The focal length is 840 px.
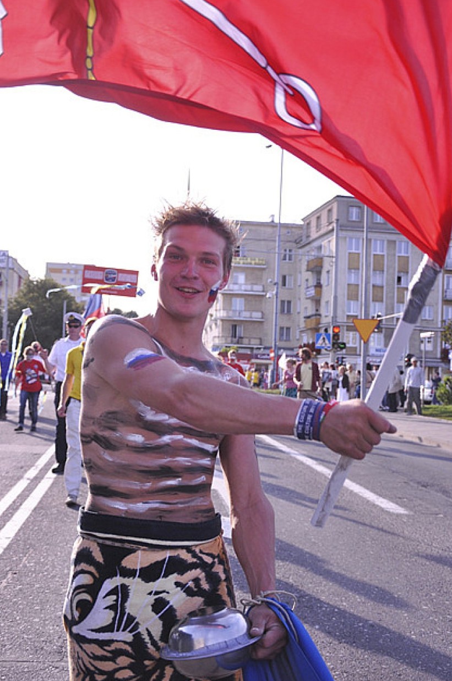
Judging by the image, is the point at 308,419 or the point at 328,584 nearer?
the point at 308,419

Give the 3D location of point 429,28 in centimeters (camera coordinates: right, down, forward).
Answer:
(63, -97, 260)

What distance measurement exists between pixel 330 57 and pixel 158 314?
1125 mm

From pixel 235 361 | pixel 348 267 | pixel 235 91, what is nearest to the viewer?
pixel 235 91

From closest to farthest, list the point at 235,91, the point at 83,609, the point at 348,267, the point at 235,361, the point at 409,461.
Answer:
1. the point at 83,609
2. the point at 235,91
3. the point at 409,461
4. the point at 235,361
5. the point at 348,267

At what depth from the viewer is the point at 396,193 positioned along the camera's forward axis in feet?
8.61

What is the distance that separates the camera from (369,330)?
21580mm

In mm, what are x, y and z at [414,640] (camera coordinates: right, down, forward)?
(1069, 1699, 4732)

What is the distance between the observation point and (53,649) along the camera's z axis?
4.43 meters

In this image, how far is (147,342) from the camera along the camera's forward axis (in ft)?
7.46

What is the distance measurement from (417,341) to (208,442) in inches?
2962

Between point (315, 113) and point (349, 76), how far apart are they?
0.55 ft

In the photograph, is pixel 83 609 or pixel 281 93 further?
pixel 281 93

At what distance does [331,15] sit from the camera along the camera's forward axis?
2836 mm

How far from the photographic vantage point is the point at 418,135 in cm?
258

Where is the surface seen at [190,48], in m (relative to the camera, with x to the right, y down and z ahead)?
(-0.14, -1.13, 3.25)

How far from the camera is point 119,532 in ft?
7.17

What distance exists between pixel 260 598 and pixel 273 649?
0.16 metres

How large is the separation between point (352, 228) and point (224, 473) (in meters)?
72.4

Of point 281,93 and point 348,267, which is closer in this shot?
point 281,93

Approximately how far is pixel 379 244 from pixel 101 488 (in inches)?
2960

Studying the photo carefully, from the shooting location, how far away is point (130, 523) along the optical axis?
2.18 m

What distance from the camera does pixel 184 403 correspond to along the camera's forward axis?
196 cm
